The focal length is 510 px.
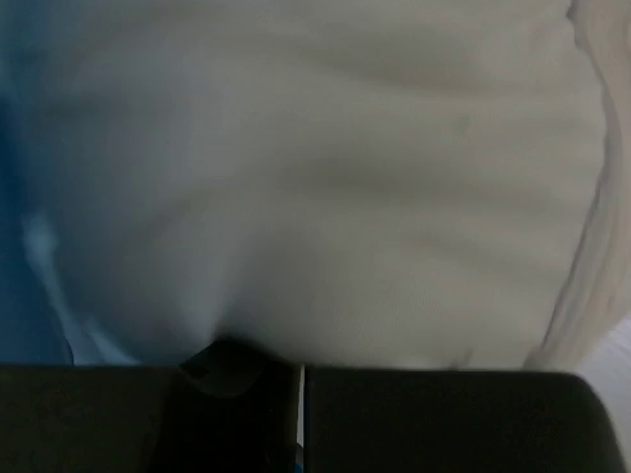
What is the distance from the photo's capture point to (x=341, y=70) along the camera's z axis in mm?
145

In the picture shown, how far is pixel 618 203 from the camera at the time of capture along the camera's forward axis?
169 mm

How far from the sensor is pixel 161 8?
13.5 centimetres

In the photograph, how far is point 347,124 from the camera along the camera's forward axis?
0.471 feet

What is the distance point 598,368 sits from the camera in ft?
0.667

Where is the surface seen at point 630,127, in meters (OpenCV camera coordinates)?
(0.108, -0.037, 0.167)

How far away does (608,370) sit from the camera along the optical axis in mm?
201

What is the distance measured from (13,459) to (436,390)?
26 millimetres

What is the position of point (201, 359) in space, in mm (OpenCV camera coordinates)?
(-18, 20, 83)

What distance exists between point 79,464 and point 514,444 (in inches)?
1.04

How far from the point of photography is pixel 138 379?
34mm

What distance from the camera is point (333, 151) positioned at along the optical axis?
0.469 ft

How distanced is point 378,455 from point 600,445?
0.045 feet

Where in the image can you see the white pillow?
(343, 153)
